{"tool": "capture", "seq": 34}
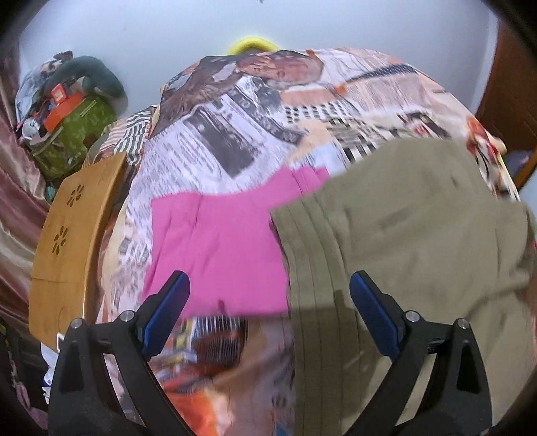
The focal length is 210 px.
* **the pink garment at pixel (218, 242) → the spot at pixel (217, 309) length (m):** 0.080
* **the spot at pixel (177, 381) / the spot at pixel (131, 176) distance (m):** 0.534
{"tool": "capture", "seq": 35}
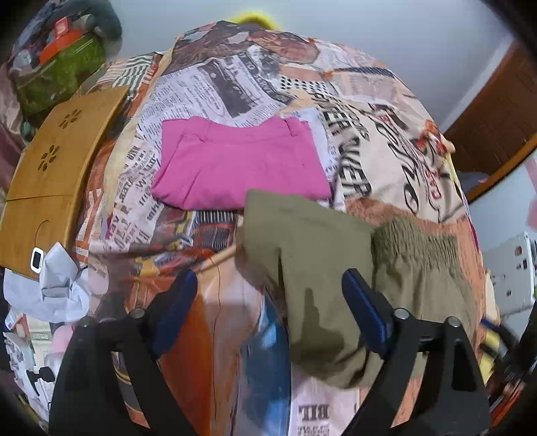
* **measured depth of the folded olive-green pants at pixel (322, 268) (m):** 0.179
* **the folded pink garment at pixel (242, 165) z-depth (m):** 0.291
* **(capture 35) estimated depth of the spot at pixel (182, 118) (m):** 0.319
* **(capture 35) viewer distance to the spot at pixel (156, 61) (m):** 0.500
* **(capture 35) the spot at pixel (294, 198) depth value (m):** 0.220
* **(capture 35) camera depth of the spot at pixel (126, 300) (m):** 0.180
